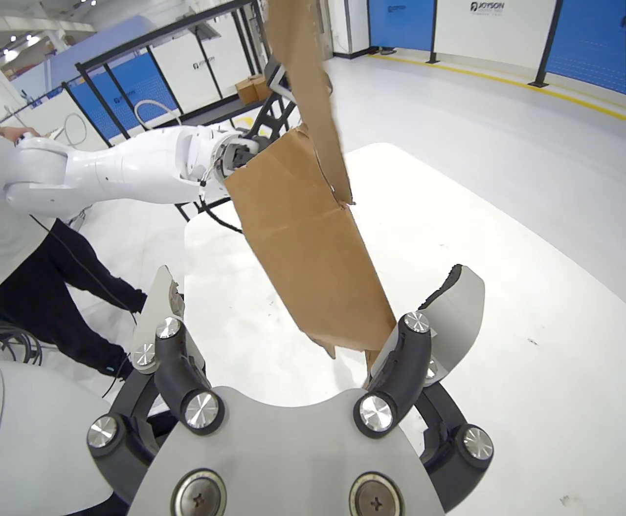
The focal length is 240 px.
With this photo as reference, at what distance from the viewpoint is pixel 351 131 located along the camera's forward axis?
2059 millimetres

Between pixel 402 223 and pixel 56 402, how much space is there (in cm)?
57.2

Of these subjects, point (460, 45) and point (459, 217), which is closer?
point (459, 217)

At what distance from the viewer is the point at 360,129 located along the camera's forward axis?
2041mm

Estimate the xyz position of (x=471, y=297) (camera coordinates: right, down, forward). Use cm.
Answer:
(6.5, 1.8, 8.5)

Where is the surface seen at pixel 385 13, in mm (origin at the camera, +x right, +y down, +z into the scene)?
(1128, -3027, 2738)

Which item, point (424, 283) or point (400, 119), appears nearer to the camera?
point (424, 283)

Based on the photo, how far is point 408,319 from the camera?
0.08 meters

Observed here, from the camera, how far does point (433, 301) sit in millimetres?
86

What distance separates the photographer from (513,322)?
280 mm

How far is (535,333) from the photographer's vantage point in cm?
26.4

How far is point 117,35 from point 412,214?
192.00 inches

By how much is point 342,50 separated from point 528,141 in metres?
3.13

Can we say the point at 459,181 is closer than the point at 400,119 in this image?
Yes

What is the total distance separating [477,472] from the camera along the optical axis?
0.06 m

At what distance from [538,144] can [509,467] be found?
6.600 ft

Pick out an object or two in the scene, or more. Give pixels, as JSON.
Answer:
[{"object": "flat brown corrugated-cardboard carton", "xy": [302, 245]}]

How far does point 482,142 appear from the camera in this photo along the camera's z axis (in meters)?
1.51
